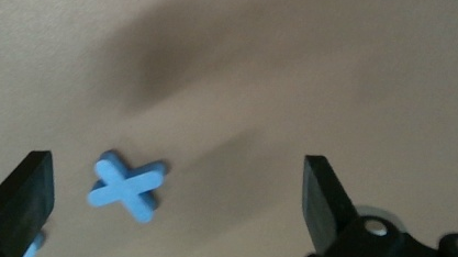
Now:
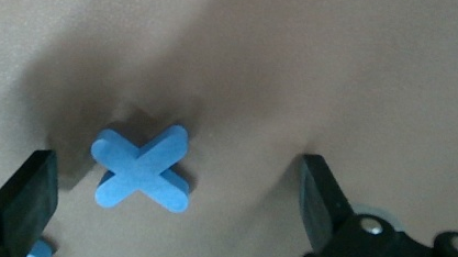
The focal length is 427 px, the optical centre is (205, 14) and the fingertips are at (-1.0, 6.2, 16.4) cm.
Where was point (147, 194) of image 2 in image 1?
[125, 205]
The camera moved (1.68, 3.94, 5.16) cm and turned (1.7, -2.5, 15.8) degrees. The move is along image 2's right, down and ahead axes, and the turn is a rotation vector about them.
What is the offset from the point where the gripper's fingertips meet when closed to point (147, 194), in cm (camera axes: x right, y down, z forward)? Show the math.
Same point in image 1: (125, 205)
Lens distortion: small
Corrected for the turn = (125, 205) rotated by (-1.7, 2.5, -15.8) degrees = (200, 232)
Parallax in x = 200 - 147 = 53 px
Pixels from centre = 200 - 205 = -5 px
Depth = (focal length * move right - pixels from centre * move ahead) / parallax = (427 * 1.68 - (-5) * 5.16) / 53 = (717.36 - (-25.8)) / 53 = 743.16 / 53 = 14.0 cm
Right of the camera = (x - centre x) * depth / focal length = (147 - 205) * 14.0 / 427 = -1.9 cm
Down from the camera = (y - centre y) * depth / focal length = (194 - 14) * 14.0 / 427 = 5.9 cm
Offset = (right, down, depth) - fingertips = (-1.9, 5.9, 14.0) - (-1.0, 6.2, 16.4) = (-0.9, -0.3, -2.4) cm
Between the fingers? yes
